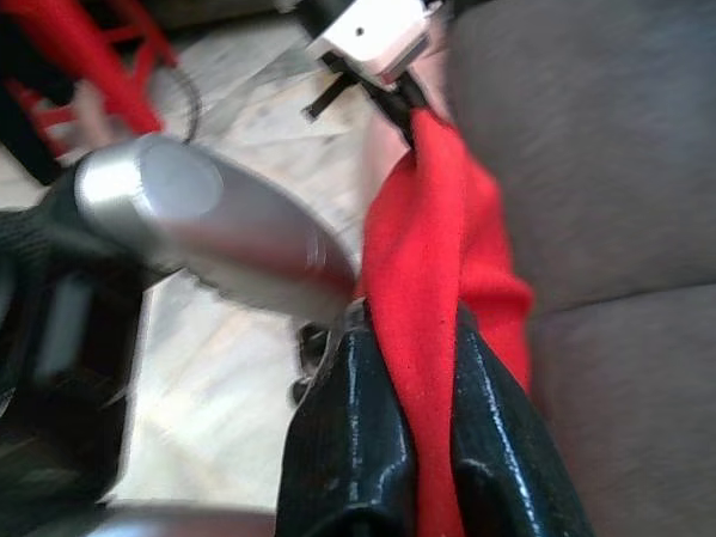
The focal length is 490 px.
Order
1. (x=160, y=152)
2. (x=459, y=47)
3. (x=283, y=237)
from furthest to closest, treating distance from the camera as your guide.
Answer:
(x=459, y=47)
(x=283, y=237)
(x=160, y=152)

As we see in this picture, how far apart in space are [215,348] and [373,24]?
84.0 centimetres

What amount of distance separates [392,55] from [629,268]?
1.119 feet

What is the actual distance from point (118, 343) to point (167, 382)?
2.525ft

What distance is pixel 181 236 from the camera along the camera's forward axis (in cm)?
28.7

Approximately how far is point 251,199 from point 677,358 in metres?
0.376

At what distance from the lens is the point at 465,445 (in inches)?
2.28

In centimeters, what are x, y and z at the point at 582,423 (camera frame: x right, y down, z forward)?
(19.4, 13.4, 41.7)

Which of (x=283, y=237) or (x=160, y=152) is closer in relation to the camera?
(x=160, y=152)

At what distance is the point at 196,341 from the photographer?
1.009 m

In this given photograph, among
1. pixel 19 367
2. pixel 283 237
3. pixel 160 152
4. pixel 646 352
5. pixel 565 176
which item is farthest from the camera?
pixel 565 176

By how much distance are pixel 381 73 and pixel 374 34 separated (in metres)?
0.021

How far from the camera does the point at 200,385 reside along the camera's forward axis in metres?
0.960

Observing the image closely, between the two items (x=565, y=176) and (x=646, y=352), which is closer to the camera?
(x=646, y=352)

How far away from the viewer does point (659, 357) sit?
1.372 feet

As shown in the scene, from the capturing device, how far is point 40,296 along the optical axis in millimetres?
243

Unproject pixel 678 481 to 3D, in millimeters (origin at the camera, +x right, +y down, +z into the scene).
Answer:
(236, 157, 355)

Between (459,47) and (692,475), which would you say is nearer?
(692,475)

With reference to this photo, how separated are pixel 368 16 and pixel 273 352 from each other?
0.774 m

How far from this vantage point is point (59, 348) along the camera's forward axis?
24.1 centimetres

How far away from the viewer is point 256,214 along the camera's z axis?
33.0cm

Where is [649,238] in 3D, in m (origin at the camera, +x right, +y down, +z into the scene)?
(0.283, -0.029, 0.467)

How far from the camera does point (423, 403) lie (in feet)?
0.204
